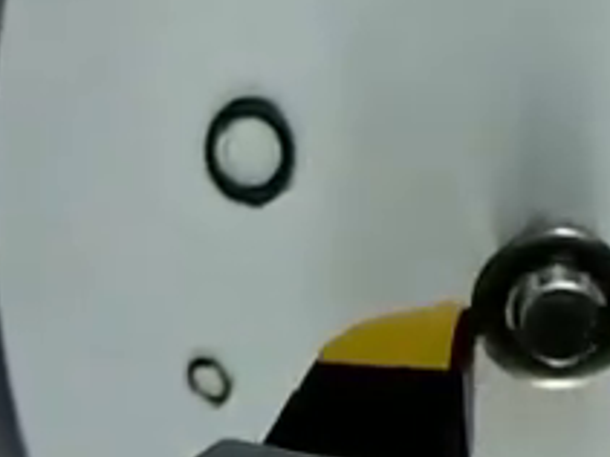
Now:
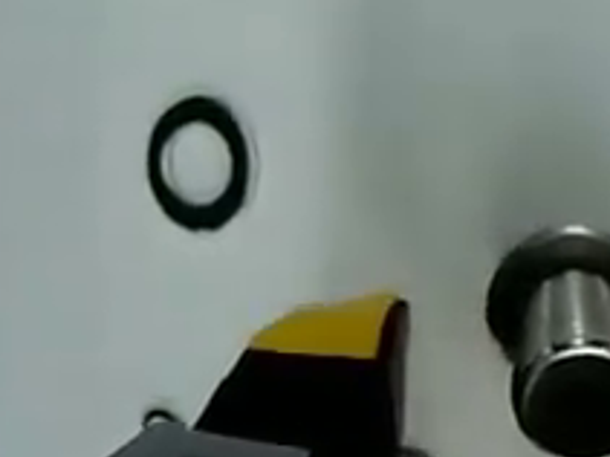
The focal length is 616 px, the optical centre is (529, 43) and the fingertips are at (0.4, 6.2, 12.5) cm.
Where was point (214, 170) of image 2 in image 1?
[264, 157]
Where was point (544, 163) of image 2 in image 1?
[537, 164]
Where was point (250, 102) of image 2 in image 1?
[294, 101]
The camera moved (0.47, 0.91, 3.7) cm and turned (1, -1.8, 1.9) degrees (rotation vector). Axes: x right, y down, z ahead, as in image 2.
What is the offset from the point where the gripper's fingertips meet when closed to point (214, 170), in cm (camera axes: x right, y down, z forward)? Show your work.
Same point in image 1: (264, 157)
Lens distortion: too large to triangulate
Estimated depth ≈ 14.0 cm
Right of the camera ≈ -8.0 cm
Down from the camera ≈ 3.2 cm
Offset = (right, down, depth) − fingertips = (-8.0, 3.2, 14.0) − (0.4, 6.2, 12.5) = (-8.4, -3.0, 1.5) cm
Would closing now pinch that exact spot? no
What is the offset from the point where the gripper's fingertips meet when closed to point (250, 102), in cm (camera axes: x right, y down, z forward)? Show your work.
Same point in image 1: (294, 101)
Lens distortion: too large to triangulate
Estimated depth ≈ 14.3 cm
Right of the camera ≈ -7.0 cm
Down from the camera ≈ 1.5 cm
Offset = (right, down, depth) − fingertips = (-7.0, 1.5, 14.3) − (0.4, 6.2, 12.5) = (-7.4, -4.7, 1.8) cm
Would closing now pinch that exact spot? no
